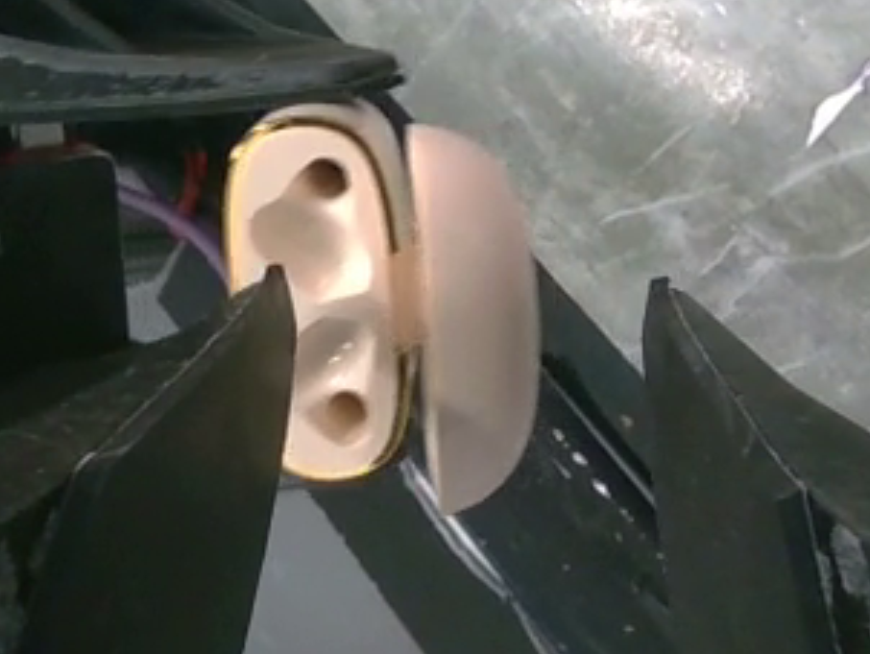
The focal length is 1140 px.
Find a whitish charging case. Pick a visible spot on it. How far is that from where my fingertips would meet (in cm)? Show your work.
Where the fingertips would meet: at (464, 311), depth ~ 14.9 cm
Whitish charging case: at (398, 234), depth ~ 15.1 cm
Forward = object depth - fingertip depth = 15.1 - 14.9 = 0.2 cm
Right of the fingertips ~ -0.9 cm
Down from the fingertips ~ -1.0 cm
Distance = sqrt(forward**2 + right**2 + down**2) = sqrt(0.2**2 + (-0.9)**2 + (-1.0)**2) = 1.4 cm
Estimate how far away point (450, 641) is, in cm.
45.2
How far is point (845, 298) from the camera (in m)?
0.36
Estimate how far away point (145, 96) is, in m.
0.16
